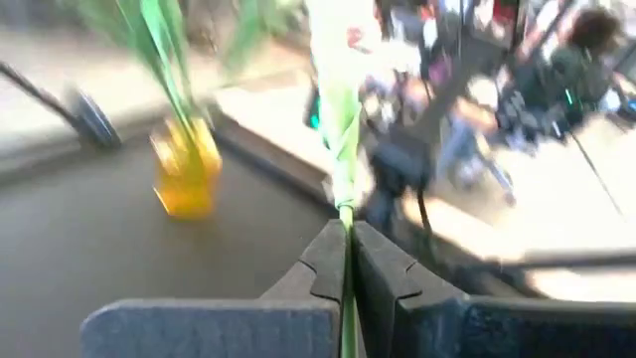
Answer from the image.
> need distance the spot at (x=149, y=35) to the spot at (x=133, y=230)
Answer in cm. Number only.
19.3
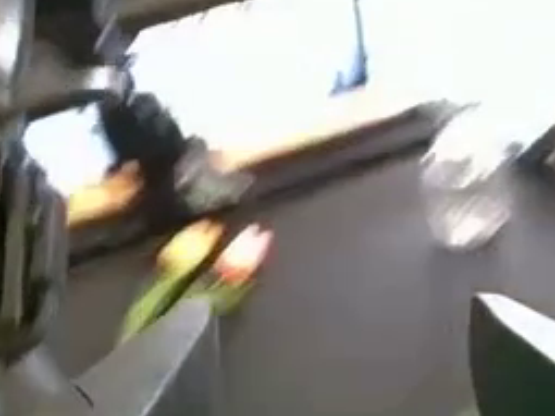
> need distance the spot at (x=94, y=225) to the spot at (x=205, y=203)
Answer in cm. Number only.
12.4
